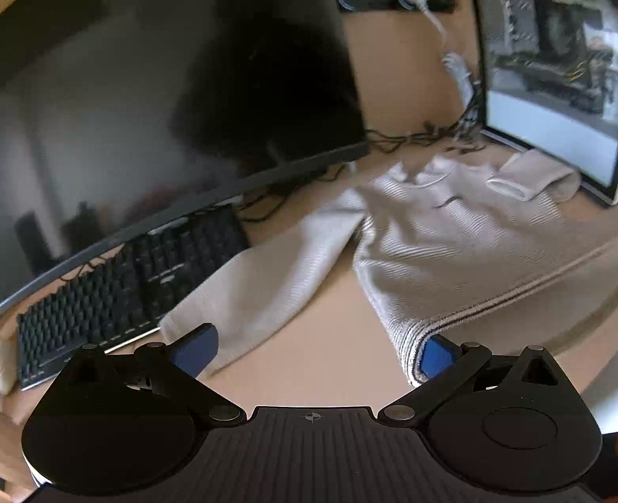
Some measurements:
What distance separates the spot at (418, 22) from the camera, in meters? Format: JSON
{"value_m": 0.431}
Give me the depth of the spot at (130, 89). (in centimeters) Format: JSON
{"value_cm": 23.6}
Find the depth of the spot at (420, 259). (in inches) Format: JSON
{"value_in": 11.2}
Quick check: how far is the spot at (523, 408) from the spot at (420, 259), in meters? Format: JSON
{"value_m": 0.246}
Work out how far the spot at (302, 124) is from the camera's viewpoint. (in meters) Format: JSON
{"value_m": 0.314}
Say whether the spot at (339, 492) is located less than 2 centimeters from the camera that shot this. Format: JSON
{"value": false}
